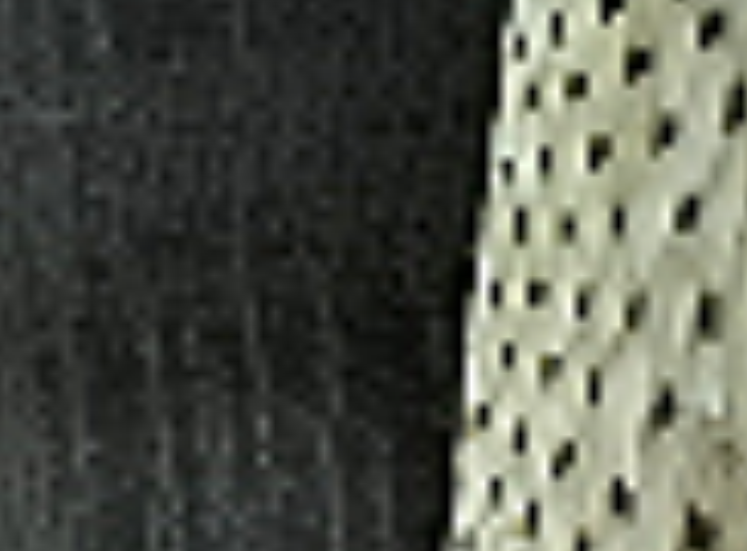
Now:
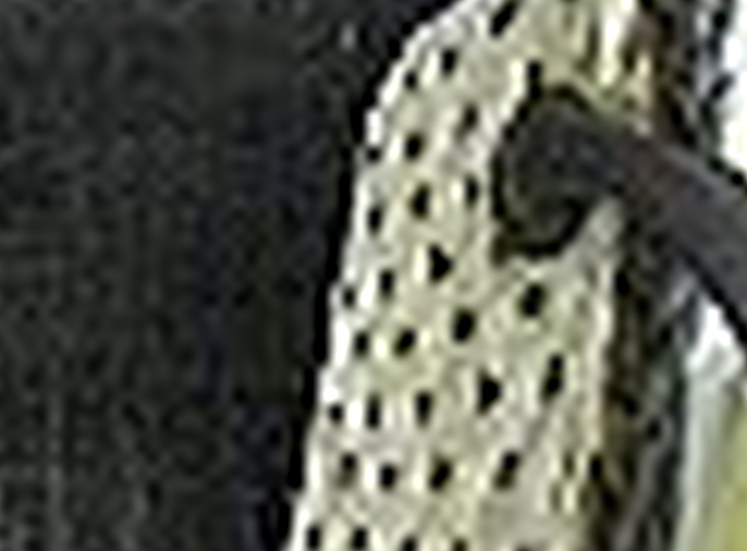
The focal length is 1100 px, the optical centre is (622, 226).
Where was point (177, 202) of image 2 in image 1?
[338, 26]
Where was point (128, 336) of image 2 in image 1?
[306, 169]
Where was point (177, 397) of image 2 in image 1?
[360, 230]
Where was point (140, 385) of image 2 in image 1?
[323, 218]
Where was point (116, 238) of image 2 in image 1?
[281, 68]
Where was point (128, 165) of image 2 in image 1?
out of view
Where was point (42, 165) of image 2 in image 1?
out of view
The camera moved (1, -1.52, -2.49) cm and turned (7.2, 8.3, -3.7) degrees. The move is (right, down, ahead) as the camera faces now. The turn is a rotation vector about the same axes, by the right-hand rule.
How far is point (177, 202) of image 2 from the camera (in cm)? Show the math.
Match in image 1: (338, 26)
Lens distortion: small
Corrected for the turn = (338, 26) rotated by (-7.2, -8.3, 3.7) degrees = (176, 137)
Parallax in y = 137 - 202 = -65 px
Pixels from centre = 137 - 226 = -89 px
Depth = (focal length * move down - pixels from centre * move ahead) / parallax = (1100 * (-1.52) - (-89) * (-2.49)) / (-65) = (-1672 - 221.61) / (-65) = -1893.61 / (-65) = 29.1 cm
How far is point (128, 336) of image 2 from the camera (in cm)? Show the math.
Match in image 1: (306, 169)
Lens distortion: small
Corrected for the turn = (306, 169) rotated by (-7.2, -8.3, 3.7) degrees = (125, 281)
Parallax in y = 281 - 336 = -55 px
Pixels from centre = 281 - 226 = 55 px
Depth = (focal length * move down - pixels from centre * move ahead) / parallax = (1100 * (-1.52) - 55 * (-2.49)) / (-55) = (-1672 - (-136.95)) / (-55) = -1535.05 / (-55) = 27.9 cm
